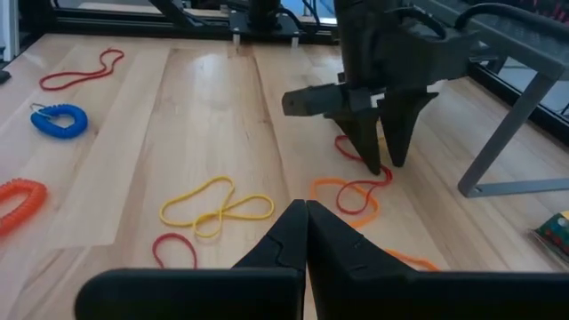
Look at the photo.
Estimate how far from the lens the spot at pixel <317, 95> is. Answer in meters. 0.236 meters
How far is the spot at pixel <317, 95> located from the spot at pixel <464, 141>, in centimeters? 23.5 centimeters
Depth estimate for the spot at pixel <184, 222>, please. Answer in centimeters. 22.7 centimeters
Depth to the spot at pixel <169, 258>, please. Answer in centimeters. 20.4 centimeters
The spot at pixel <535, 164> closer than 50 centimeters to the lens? yes
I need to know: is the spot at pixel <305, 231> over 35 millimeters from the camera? yes
